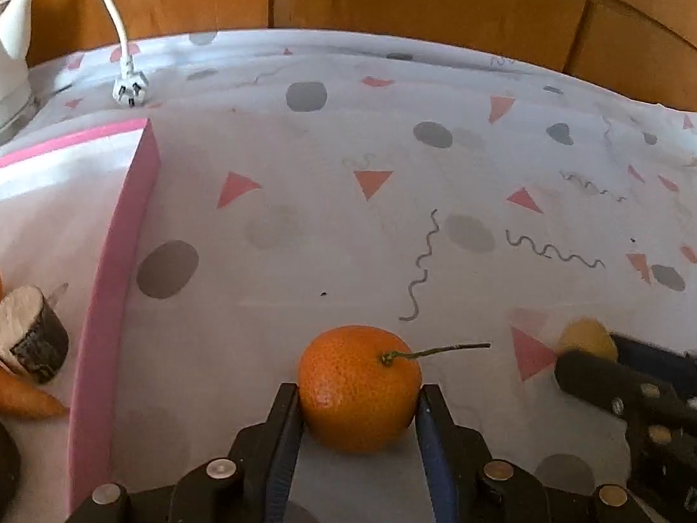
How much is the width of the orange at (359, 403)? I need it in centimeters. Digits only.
3.5

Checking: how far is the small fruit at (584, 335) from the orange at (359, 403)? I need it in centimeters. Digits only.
9.9

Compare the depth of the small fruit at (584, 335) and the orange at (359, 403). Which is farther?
small fruit

